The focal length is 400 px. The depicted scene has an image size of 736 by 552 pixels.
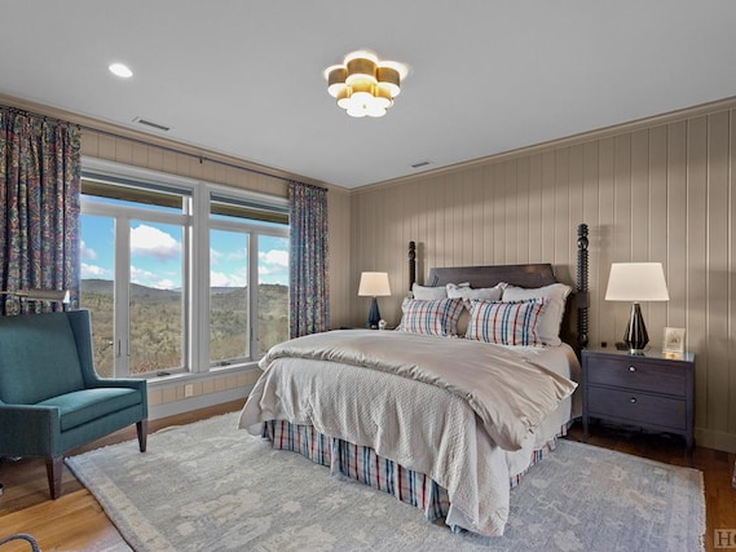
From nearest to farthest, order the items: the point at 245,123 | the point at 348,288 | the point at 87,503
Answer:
the point at 87,503
the point at 245,123
the point at 348,288

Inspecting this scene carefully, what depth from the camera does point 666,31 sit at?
81.5 inches

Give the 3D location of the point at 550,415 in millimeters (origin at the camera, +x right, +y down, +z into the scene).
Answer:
(1177, 899, 2552)

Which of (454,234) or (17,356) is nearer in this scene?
(17,356)

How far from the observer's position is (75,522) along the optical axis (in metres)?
2.16

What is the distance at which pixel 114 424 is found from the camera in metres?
2.80

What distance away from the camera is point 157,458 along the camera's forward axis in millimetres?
2885

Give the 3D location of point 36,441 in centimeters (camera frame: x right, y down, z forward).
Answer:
(-188, 94, 238)

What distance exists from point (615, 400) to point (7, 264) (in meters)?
4.42

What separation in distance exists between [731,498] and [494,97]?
9.35 ft

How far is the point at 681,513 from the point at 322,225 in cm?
425

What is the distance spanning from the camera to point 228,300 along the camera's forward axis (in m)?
4.48

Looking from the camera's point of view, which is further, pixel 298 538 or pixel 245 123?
pixel 245 123

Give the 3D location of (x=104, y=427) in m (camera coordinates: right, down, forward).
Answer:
(-1.72, 0.99, 2.73)

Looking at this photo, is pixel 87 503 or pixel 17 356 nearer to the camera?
pixel 87 503

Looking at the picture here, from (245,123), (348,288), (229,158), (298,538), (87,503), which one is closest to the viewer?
(298,538)

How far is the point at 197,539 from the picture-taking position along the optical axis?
77.5 inches

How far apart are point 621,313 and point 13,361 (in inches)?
177

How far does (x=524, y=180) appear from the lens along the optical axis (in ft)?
12.9

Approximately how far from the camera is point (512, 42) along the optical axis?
2.21m

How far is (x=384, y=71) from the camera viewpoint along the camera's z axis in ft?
8.07

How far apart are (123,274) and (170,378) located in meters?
1.04

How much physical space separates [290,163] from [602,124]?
10.00 feet
